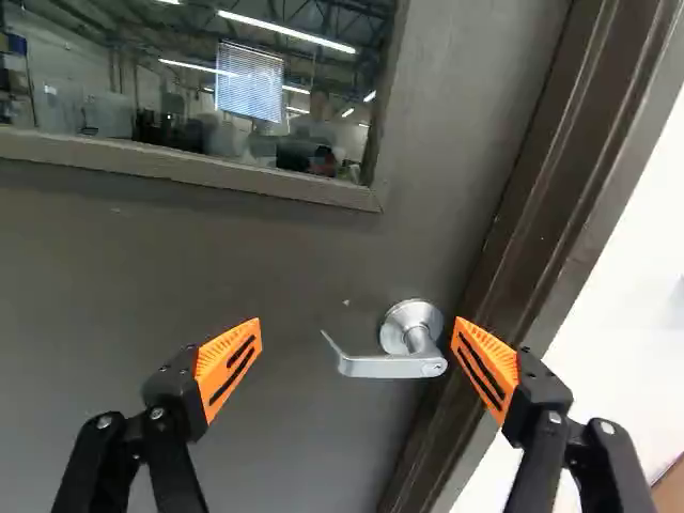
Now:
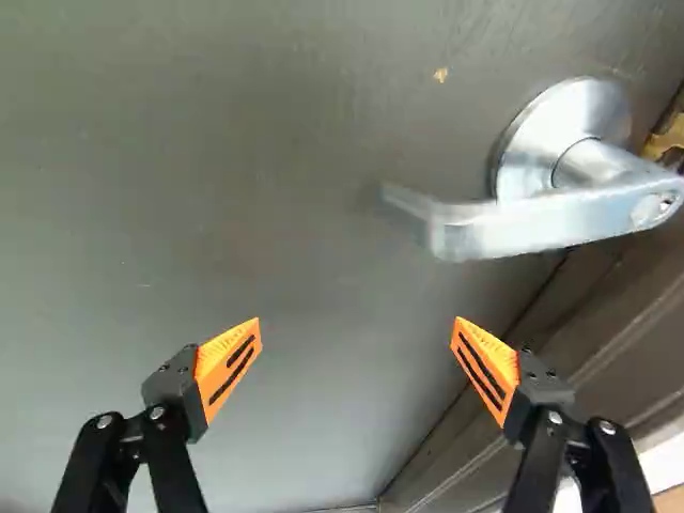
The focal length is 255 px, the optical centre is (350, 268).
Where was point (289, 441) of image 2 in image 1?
[261, 493]
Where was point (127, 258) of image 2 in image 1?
hidden
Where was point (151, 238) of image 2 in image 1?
hidden
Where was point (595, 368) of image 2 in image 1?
[438, 420]
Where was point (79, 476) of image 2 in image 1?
on the gripper
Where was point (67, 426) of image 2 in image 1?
hidden
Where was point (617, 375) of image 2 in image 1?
[445, 424]
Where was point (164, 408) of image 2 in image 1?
on the gripper
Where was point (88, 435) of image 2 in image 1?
on the gripper
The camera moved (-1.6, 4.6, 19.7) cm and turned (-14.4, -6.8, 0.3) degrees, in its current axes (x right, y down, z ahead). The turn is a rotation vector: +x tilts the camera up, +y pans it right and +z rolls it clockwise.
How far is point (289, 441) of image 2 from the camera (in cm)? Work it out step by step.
Same point in image 1: (261, 493)
Lens distortion: small
With the camera's turn undone = (261, 493) rotated by (14.4, 6.8, -0.3) degrees = (306, 394)
Shift in y = 394 - 441 = -47 px
Pixels from centre = 394 - 268 = 126 px
Depth = (focal length × move down - pixels from centre × move ahead) / shift = (255 × 4.6 - 126 × 19.7) / (-47) = (1173 - 2482.2) / (-47) = -1309.2 / (-47) = 27.9 cm
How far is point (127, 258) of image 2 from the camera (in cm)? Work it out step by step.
Same point in image 1: hidden, so can't triangulate
Depth by eye ≈ 13.9 cm
